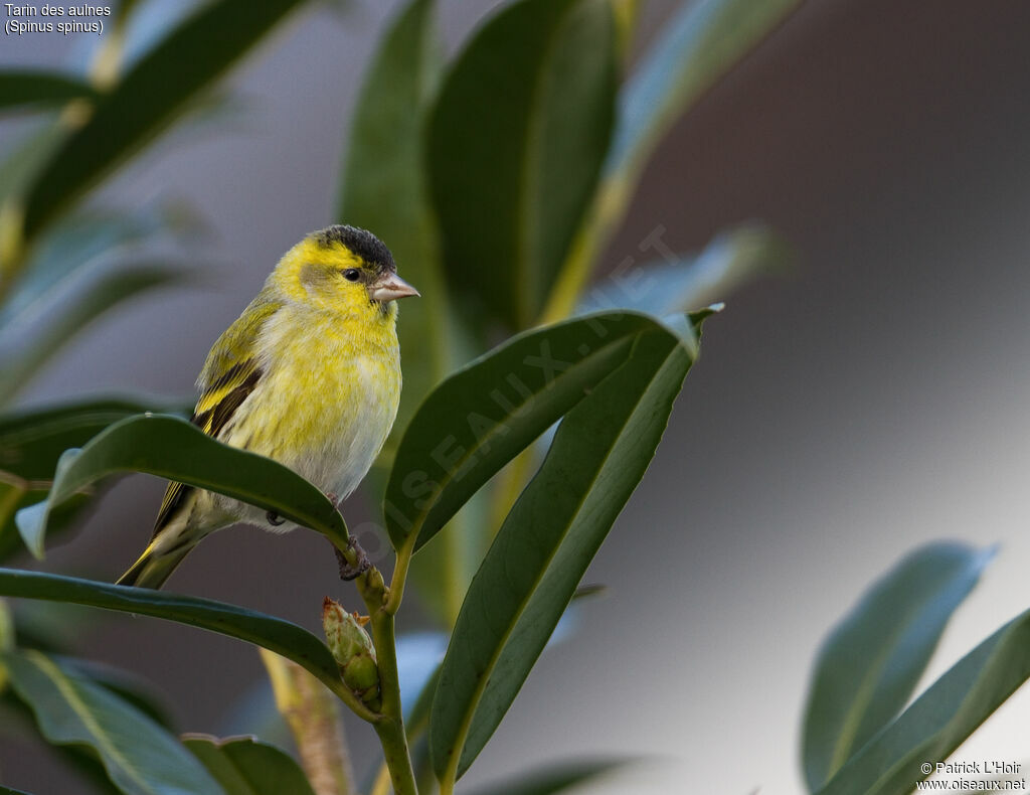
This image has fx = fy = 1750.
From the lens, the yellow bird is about 444 mm away.
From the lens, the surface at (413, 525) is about 365 mm away.
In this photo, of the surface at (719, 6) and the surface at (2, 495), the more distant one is the surface at (719, 6).
